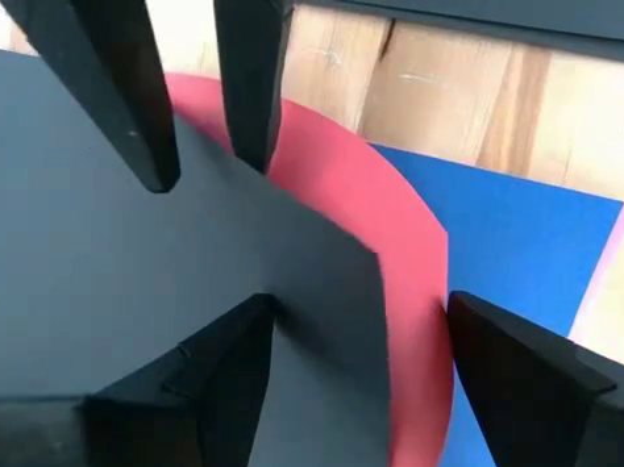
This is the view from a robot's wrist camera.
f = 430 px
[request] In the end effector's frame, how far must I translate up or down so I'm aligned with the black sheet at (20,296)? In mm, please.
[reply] Go 42 millimetres down.
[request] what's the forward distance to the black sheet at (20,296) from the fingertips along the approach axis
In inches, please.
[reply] About 3.5 inches.
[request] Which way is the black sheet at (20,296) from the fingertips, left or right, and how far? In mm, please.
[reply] Roughly 161 millimetres to the left.
